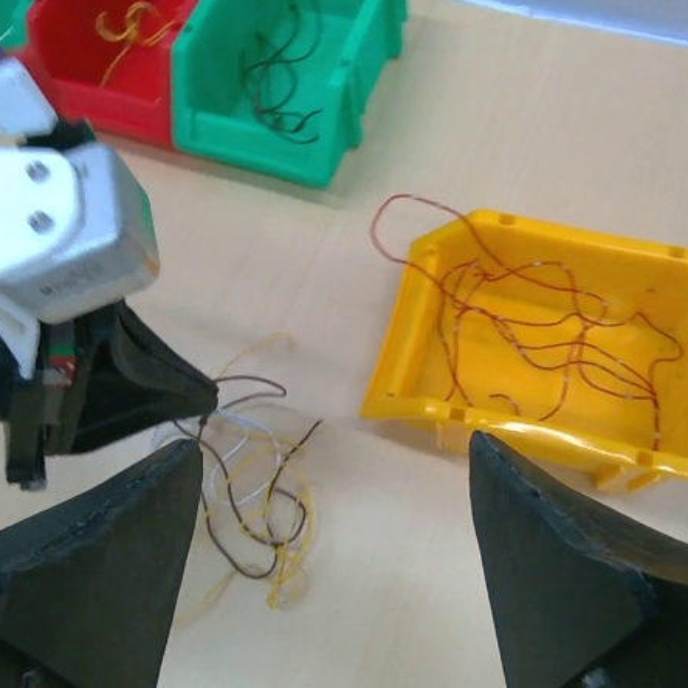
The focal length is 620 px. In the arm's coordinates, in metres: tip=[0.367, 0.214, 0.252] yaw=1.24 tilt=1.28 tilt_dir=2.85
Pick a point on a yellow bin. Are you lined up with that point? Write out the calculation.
Yellow bin: pixel (400, 358)
Going straight down, the gripper lands at: (393, 555)
Gap right in the picture ≈ 0.010 m
Gap up in the picture ≈ 0.103 m
Picture right, in the arm's axes = (cos(yaw), sin(yaw)) = (cos(1.24), sin(1.24)) = (0.325, 0.946)
Picture up, in the arm's axes = (-sin(yaw), cos(yaw)) = (-0.946, 0.325)
Move = gap right · picture right + gap up · picture up = 0.010 · (0.325, 0.946) + 0.103 · (-0.946, 0.325) = (-0.094, 0.043) m
New position = tip + move = (0.367, 0.214) + (-0.094, 0.043) = (0.273, 0.257) m
Length of the move = √((-0.094)² + 0.043²) = 0.103 m
Lined up (within 0.02 m)? 0.103 ≥ 0.02, so no
